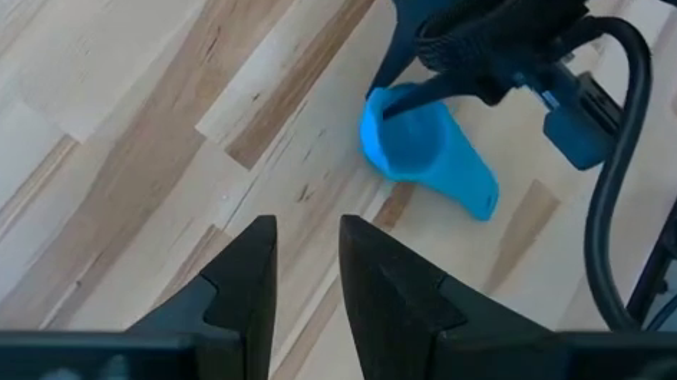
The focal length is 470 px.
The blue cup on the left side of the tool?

No.

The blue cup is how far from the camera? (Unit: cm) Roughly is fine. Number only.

30

